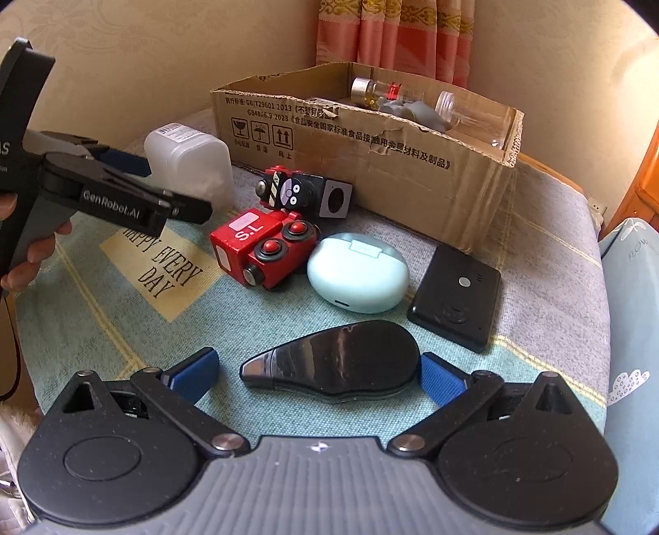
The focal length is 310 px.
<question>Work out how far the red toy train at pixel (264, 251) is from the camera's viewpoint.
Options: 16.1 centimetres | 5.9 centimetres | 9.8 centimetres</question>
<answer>16.1 centimetres</answer>
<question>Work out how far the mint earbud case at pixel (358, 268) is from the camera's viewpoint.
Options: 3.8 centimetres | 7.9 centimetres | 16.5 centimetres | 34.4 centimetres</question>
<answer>16.5 centimetres</answer>
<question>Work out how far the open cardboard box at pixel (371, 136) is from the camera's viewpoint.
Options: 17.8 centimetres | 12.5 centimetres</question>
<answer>17.8 centimetres</answer>
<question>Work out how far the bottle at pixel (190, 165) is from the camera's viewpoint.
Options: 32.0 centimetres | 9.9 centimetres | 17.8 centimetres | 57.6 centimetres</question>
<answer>17.8 centimetres</answer>
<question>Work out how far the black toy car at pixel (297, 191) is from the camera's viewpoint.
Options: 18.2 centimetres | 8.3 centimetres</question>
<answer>18.2 centimetres</answer>
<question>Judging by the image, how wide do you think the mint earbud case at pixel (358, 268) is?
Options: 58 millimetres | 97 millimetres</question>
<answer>58 millimetres</answer>
